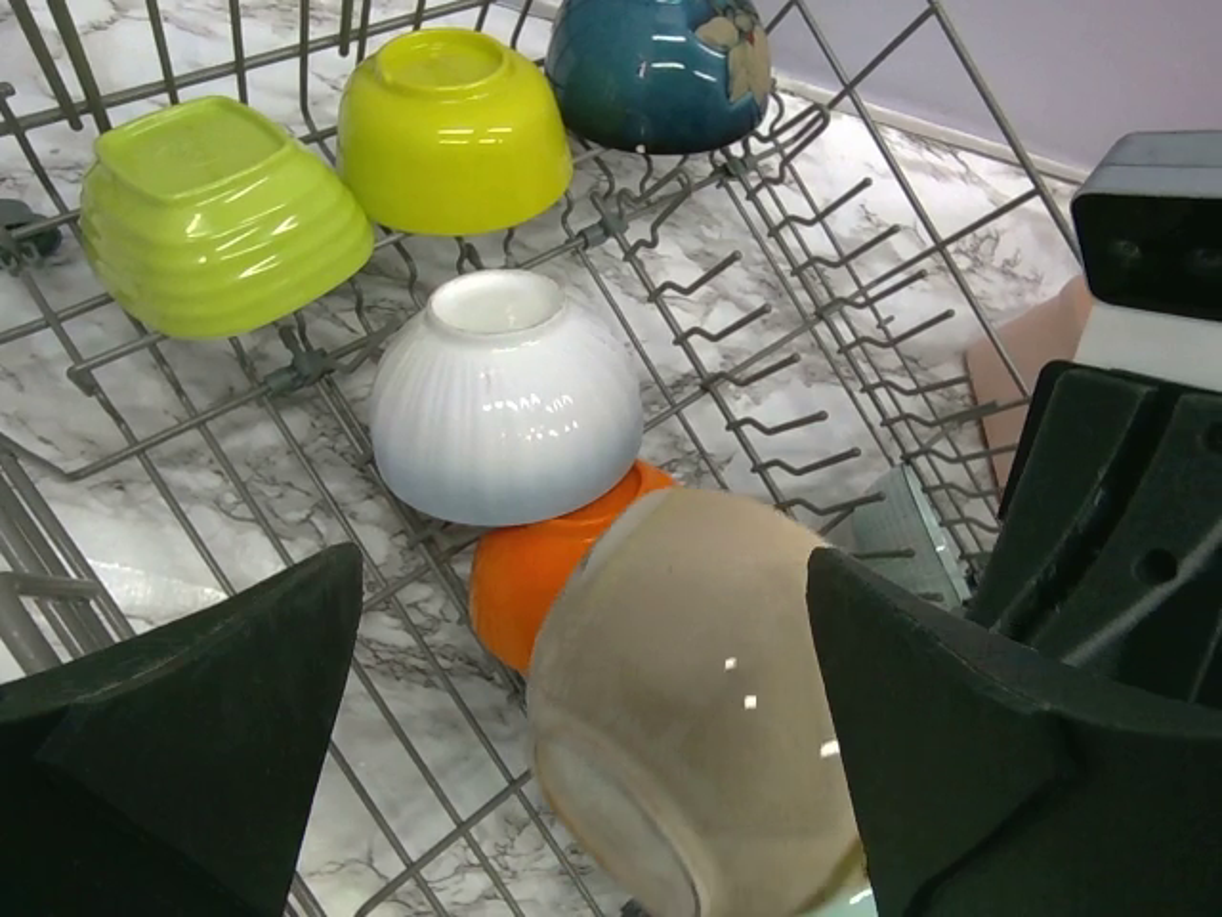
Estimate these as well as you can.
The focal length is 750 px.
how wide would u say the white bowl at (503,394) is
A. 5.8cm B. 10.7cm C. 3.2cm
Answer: B. 10.7cm
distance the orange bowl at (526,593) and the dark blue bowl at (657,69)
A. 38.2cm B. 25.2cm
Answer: B. 25.2cm
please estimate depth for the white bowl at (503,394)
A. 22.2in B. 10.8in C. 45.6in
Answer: B. 10.8in
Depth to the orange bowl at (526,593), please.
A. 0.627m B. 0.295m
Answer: B. 0.295m
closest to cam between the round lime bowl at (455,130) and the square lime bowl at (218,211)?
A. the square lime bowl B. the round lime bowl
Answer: A. the square lime bowl
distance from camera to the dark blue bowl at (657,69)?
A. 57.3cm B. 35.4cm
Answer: B. 35.4cm
